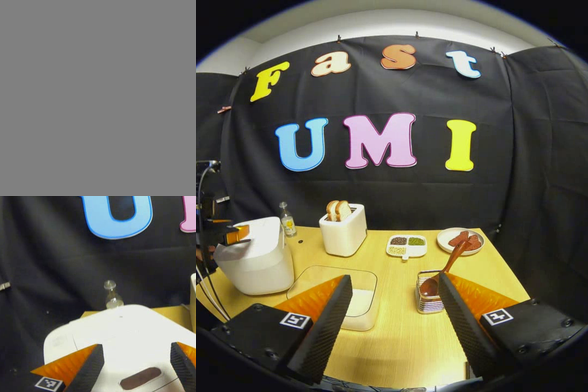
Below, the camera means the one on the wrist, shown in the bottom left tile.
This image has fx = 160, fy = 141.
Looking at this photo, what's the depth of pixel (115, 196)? 51.8 cm
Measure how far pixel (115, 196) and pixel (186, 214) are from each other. 30.4 cm
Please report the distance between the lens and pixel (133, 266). 63.3 cm
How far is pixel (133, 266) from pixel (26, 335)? 73.9 cm
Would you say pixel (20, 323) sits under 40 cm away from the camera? no
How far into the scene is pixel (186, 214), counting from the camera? 47.3 cm
